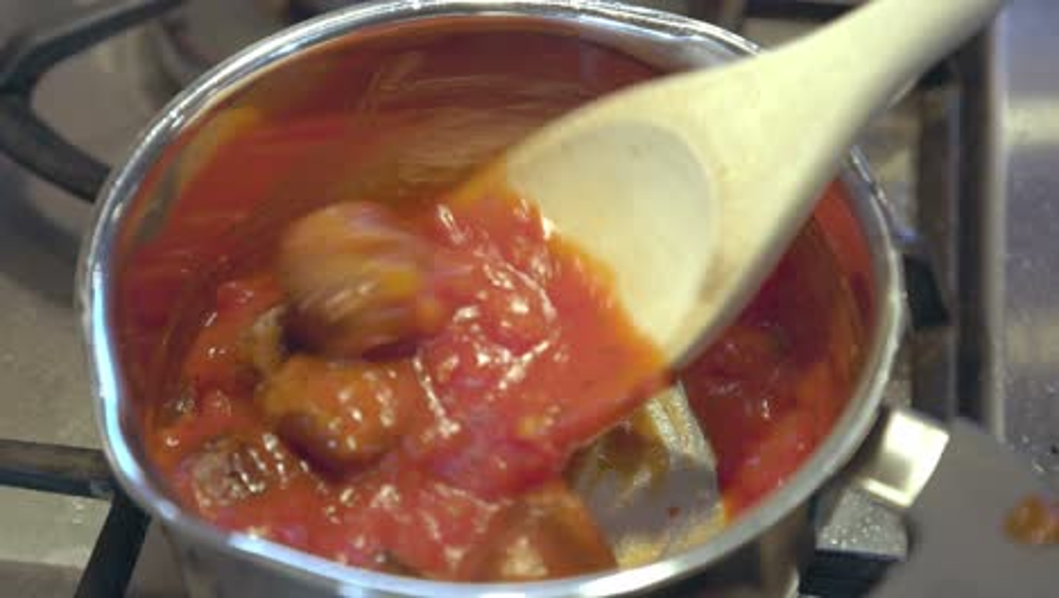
0.02 meters: is the meatball at pixel column 356, row 282 wider than that? Write 1 for yes and 0 for no.

1

What distance is the meatball at pixel column 356, row 282 from the camera at in metres?

0.424 meters

